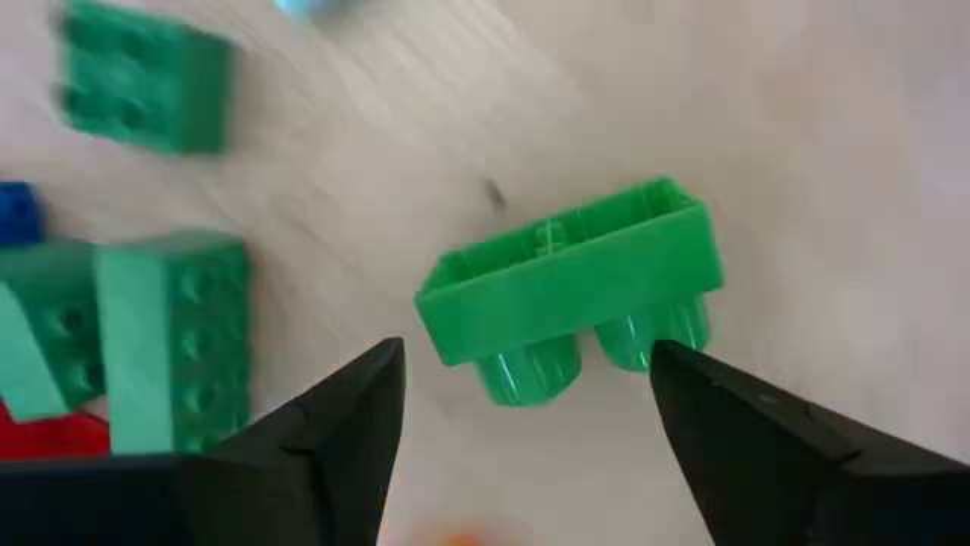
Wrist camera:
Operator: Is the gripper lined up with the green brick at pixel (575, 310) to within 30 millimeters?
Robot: Yep.
